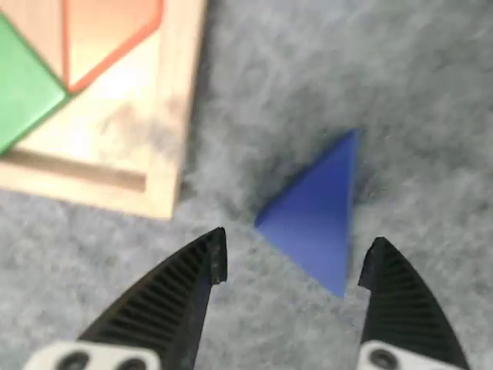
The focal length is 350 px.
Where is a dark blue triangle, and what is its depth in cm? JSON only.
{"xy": [316, 212], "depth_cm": 12.3}
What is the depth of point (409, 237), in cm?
13.5
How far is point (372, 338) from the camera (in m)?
0.080
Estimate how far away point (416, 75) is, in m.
0.108
